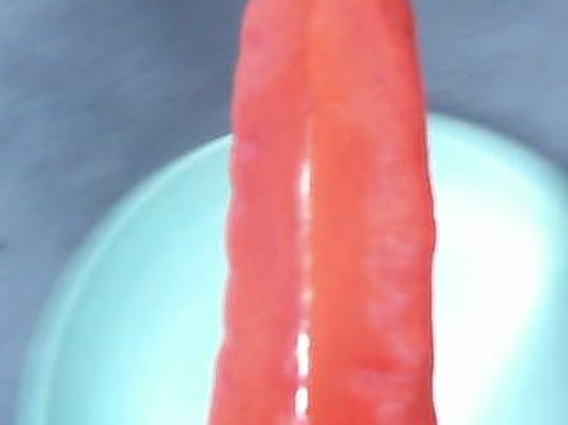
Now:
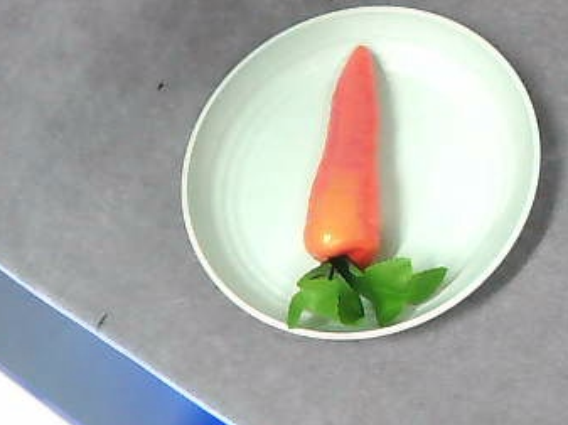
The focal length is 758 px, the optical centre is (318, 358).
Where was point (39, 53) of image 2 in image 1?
out of view
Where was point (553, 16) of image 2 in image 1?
out of view
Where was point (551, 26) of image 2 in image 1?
out of view
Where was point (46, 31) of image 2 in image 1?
out of view
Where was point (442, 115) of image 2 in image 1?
[456, 288]
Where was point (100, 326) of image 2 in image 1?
out of view
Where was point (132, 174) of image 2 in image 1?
out of view
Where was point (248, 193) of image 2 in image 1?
out of view
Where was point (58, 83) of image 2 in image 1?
out of view
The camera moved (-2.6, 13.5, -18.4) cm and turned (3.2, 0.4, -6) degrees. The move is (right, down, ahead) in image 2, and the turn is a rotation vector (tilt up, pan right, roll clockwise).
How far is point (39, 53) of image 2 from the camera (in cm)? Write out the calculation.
In image 1: out of view, so can't triangulate
Depth ≈ 51.9 cm
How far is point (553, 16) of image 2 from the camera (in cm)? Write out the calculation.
In image 1: out of view, so can't triangulate
Depth ≈ 43.9 cm
